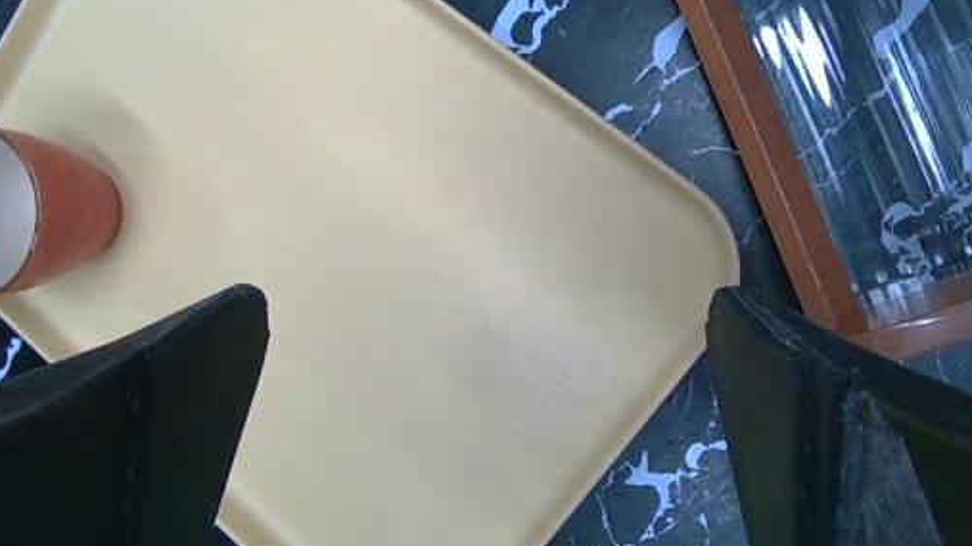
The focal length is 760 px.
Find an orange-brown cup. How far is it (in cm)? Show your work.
Location: (12, 211)
Endpoints: (17, 133), (17, 290)
Apparent size = 290 - 133 = 157 px
Actual size ~ 5.7 cm
Depth = focal length * actual size / apparent size = 760 * 5.7 / 157 = 27.6 cm
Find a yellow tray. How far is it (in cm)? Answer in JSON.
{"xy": [489, 278], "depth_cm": 28.2}
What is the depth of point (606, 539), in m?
0.277
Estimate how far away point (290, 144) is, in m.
0.300
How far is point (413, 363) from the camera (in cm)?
29.0
